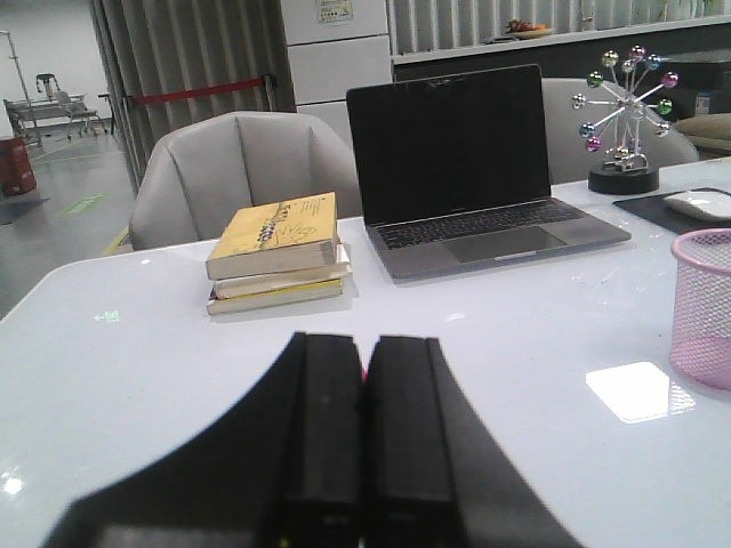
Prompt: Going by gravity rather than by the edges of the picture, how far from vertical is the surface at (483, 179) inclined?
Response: 9°

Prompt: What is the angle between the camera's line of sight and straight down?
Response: 68°

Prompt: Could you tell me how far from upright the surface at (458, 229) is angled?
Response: 90°

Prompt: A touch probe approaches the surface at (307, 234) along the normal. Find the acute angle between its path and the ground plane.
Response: 87°

